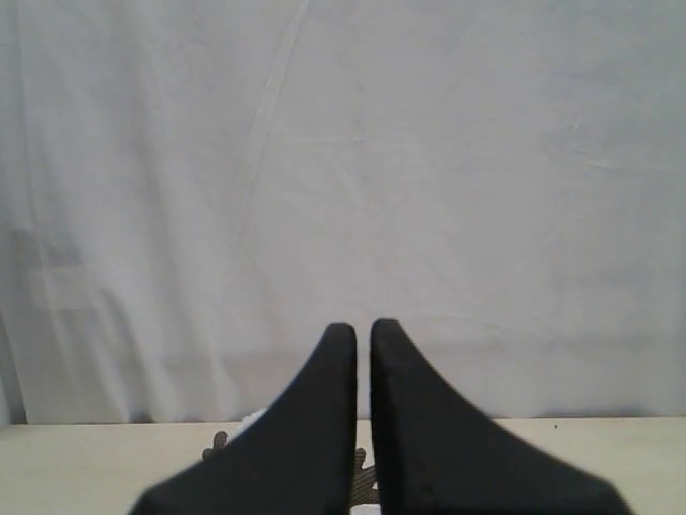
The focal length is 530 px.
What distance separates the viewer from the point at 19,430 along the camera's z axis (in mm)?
968

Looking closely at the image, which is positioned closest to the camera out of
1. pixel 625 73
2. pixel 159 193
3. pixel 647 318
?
pixel 625 73

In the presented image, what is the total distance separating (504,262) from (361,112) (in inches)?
11.65

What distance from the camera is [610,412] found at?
78.9cm

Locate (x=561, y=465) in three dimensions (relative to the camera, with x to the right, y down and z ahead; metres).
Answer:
(0.025, 0.026, 0.061)

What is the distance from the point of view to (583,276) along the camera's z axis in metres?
0.749

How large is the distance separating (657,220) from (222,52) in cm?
63.9

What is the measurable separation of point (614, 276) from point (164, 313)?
69.0cm

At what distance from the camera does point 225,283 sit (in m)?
0.844

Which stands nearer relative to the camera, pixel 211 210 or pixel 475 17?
pixel 475 17

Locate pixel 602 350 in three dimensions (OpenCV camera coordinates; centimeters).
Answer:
(37.6, 16.4, 76.8)

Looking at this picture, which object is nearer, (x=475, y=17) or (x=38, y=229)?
(x=475, y=17)

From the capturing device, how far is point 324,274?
2.667 ft

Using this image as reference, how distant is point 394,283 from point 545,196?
24.5 cm

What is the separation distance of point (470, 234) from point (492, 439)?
713 mm

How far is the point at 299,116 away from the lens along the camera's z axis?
2.482 feet

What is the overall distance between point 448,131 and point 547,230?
195 mm

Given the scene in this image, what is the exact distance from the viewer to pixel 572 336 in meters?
0.771

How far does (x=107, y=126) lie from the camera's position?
0.808 meters

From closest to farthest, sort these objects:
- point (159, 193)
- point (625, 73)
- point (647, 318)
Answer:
point (625, 73) < point (647, 318) < point (159, 193)

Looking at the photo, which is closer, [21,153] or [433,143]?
[433,143]

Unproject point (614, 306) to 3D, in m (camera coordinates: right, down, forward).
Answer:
(0.384, 0.098, 0.751)

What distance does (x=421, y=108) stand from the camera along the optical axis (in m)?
0.728
